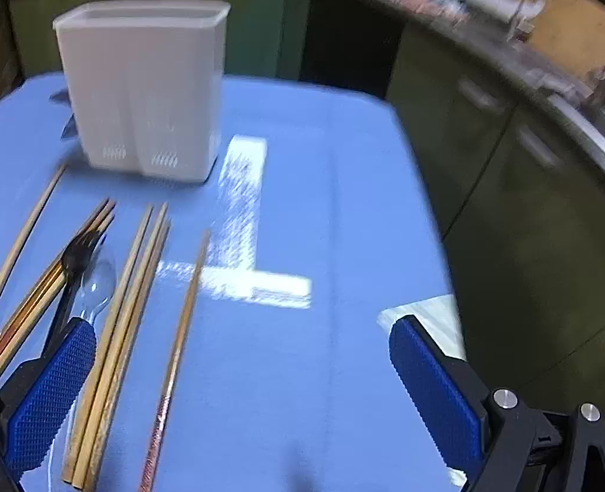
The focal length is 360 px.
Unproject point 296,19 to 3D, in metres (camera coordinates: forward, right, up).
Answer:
(1.357, 0.013, 0.979)

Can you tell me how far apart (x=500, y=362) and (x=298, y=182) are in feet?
2.113

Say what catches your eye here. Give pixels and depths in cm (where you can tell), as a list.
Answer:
- blue tablecloth [328, 246]: 31.1 cm
- table [406, 201]: 37.0 cm
- white utensil holder [143, 87]: 24.5 cm
- black fork [72, 264]: 23.8 cm
- clear plastic spoon [97, 292]

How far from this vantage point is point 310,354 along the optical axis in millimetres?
246

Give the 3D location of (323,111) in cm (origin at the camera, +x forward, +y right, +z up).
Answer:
(46.1, 3.3, 17.7)

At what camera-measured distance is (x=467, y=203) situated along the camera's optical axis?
748 mm

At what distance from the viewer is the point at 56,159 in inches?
12.67

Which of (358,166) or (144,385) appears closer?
(144,385)

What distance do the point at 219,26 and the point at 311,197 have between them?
0.178 meters

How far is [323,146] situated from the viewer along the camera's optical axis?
0.407 meters

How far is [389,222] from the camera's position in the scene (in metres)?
0.345

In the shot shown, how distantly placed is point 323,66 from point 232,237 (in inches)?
46.47

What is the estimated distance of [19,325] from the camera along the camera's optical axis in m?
0.202

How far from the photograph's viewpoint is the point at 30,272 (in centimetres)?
23.3

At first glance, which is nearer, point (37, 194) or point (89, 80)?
point (89, 80)

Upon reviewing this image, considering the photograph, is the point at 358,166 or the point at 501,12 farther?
the point at 501,12

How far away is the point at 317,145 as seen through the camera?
1.334ft

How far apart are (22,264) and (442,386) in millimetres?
309
